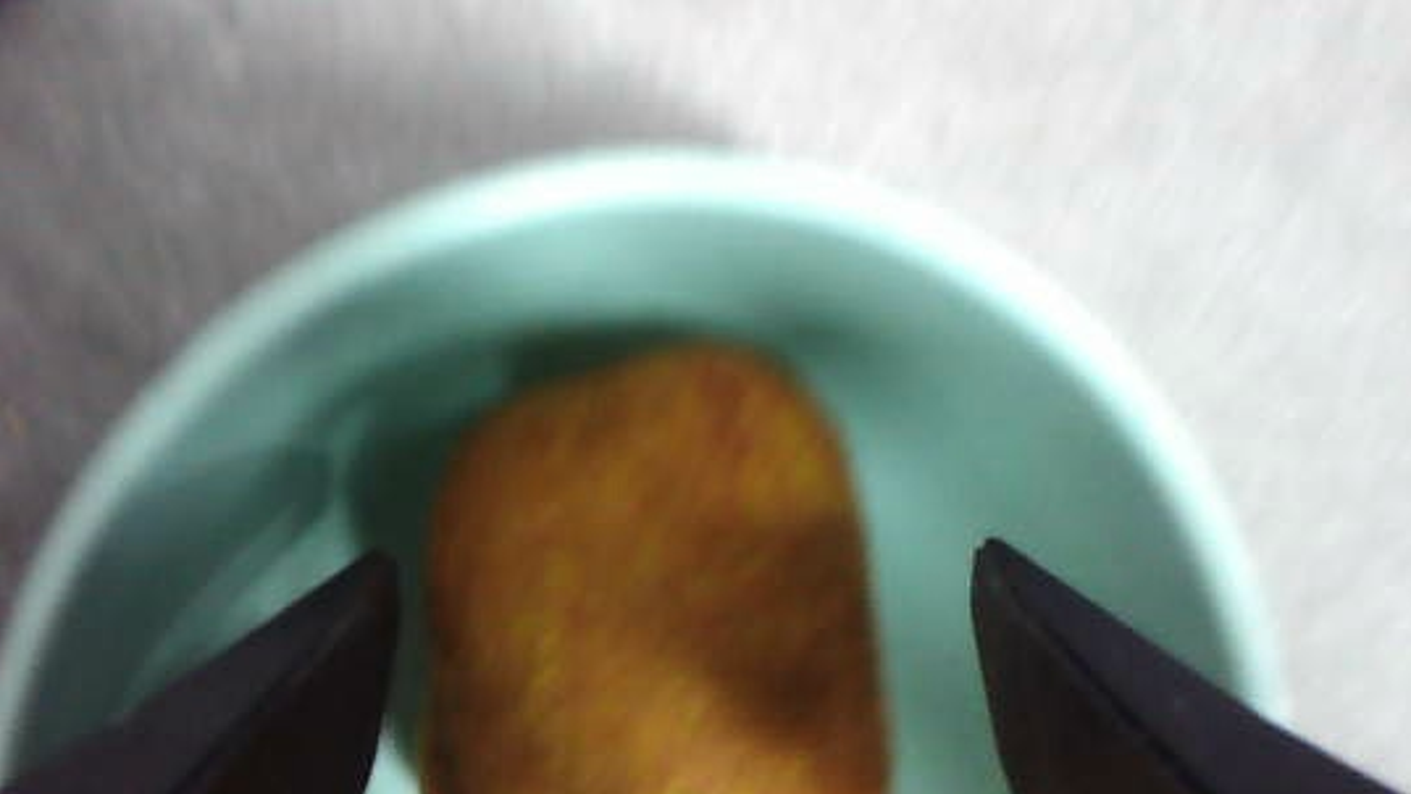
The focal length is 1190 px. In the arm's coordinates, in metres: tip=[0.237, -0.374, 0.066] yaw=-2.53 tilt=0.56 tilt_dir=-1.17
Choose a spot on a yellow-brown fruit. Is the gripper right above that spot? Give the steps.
Yellow-brown fruit: pixel (658, 637)
Where the gripper would land: (699, 580)
Gap right in the picture: about -0.004 m
Gap up in the picture: about -0.006 m
Picture right, in the arm's axes = (cos(yaw), sin(yaw)) = (cos(-2.53), sin(-2.53)) = (-0.819, -0.574)
Picture up, in the arm's axes = (-sin(yaw), cos(yaw)) = (0.574, -0.819)
Move = gap right * picture right + gap up * picture up = -0.004 * (-0.819, -0.574) + (-0.006) * (0.574, -0.819) = (0.000, 0.007) m
Goal = tip + move = (0.237, -0.374) + (0.000, 0.007) = (0.237, -0.367) m
Distance to move = sqrt(0.000^2 + 0.007^2) = 0.007 m
Lined up (within 0.02 m)? 0.007 < 0.02, so yes
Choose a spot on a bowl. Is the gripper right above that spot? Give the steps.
Bowl: pixel (1065, 424)
Where the gripper would land: (699, 580)
Gap right in the picture: about 0.040 m
Gap up in the picture: about 0.016 m
Picture right, in the arm's axes = (cos(yaw), sin(yaw)) = (cos(-2.53), sin(-2.53)) = (-0.819, -0.574)
Picture up, in the arm's axes = (-sin(yaw), cos(yaw)) = (0.574, -0.819)
Move = gap right * picture right + gap up * picture up = 0.040 * (-0.819, -0.574) + 0.016 * (0.574, -0.819) = (-0.024, -0.036) m
Goal = tip + move = (0.237, -0.374) + (-0.024, -0.036) = (0.213, -0.410) m
Distance to move = sqrt((-0.024)^2 + (-0.036)^2) = 0.043 m
Lined up (within 0.02 m)? 0.043 >= 0.02, so no
